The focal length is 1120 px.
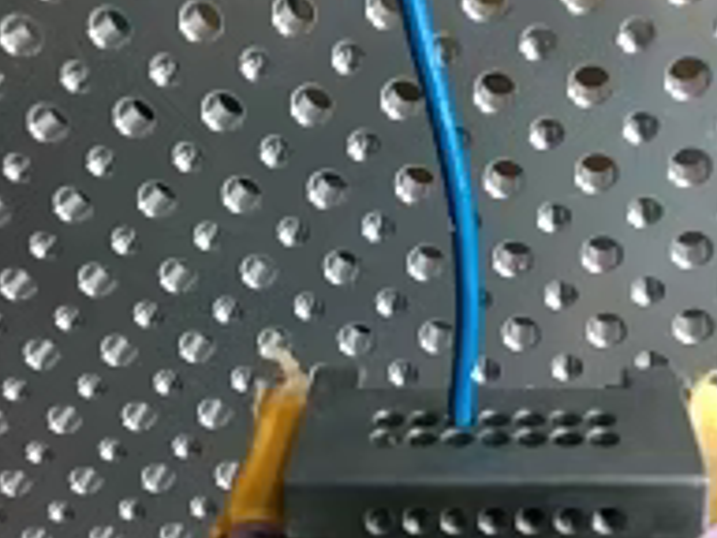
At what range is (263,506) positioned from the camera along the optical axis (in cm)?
11.4

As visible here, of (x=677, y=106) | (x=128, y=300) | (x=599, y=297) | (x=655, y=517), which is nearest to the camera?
(x=655, y=517)

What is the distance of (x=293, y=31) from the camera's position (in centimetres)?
23.9

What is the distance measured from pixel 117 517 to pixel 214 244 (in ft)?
0.30

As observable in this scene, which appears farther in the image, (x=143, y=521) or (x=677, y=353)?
(x=143, y=521)

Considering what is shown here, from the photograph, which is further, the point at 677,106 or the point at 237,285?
the point at 237,285

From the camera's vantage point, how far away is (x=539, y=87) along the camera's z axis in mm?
233

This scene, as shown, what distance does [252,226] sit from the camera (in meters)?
0.26

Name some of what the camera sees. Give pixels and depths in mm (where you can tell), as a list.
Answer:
- blue cable (427, 72)
- black connector (494, 472): 106 mm

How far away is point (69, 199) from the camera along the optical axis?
0.27 m

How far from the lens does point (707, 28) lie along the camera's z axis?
0.724 ft

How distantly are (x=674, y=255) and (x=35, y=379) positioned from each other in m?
0.16

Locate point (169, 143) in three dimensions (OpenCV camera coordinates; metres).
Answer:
(-0.042, -0.028, 0.256)

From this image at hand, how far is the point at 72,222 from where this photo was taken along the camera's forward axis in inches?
10.66

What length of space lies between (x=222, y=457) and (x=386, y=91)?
11.2 cm

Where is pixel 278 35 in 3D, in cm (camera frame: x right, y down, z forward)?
(-1.7, -4.9, 23.9)

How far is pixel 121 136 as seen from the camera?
257mm

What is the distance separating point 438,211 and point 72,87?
0.277ft
